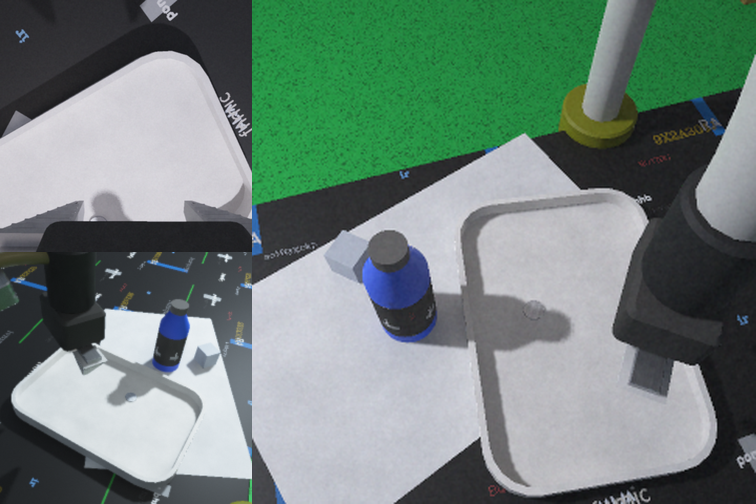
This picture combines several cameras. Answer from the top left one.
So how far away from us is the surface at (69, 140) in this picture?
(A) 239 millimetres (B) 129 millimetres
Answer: (A) 239 millimetres
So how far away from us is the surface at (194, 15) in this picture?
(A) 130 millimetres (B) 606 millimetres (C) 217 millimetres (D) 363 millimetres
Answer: (C) 217 millimetres
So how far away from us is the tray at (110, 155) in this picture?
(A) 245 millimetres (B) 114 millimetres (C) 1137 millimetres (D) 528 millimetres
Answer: (A) 245 millimetres
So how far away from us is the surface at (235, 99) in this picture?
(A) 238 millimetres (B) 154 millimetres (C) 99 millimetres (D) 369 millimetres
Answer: (A) 238 millimetres
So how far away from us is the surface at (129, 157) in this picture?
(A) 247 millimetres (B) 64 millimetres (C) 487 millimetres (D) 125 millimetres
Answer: (A) 247 millimetres
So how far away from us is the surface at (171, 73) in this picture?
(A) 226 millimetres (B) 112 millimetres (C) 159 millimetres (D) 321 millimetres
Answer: (A) 226 millimetres
